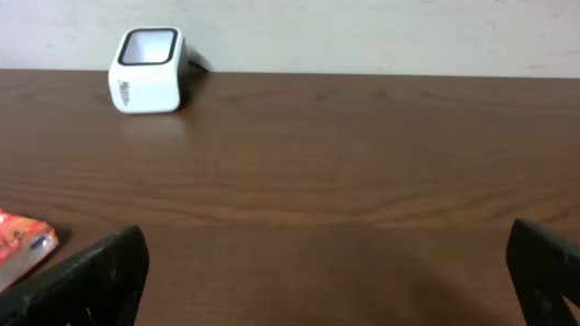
Is the orange-red packet beyond where the jaws end up after a 2 inches advance along their pointing direction? Write 1 for yes and 0 for no.
1
For alignment with the orange-red packet, what lateral step should the arm take, in inches?
left by 8.8
